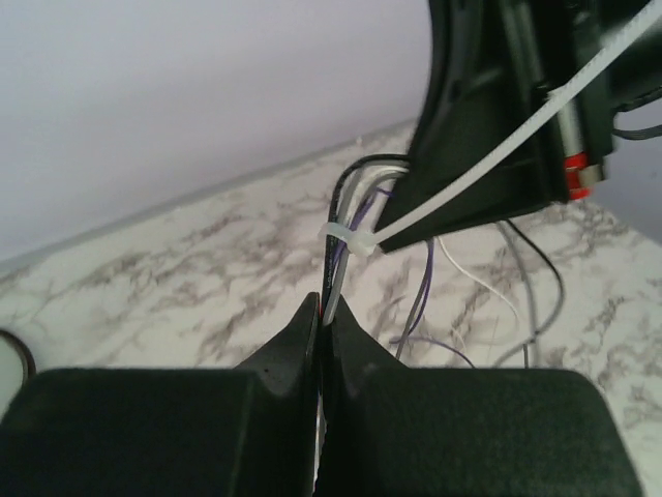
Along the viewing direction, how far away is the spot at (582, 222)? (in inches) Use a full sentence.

From where the picture was taken, the spot at (582, 222) is about 26.4 in away.

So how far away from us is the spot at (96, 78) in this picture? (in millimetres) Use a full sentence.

The spot at (96, 78) has a depth from the camera of 494 mm.

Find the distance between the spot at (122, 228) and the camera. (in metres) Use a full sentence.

The spot at (122, 228) has a depth from the camera of 0.598 m.

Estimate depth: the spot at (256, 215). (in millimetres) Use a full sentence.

The spot at (256, 215) has a depth from the camera of 630 mm.

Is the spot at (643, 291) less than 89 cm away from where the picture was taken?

Yep

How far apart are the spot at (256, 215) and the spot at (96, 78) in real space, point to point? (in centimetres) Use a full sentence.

The actual distance between the spot at (256, 215) and the spot at (96, 78) is close to 27.1 cm.

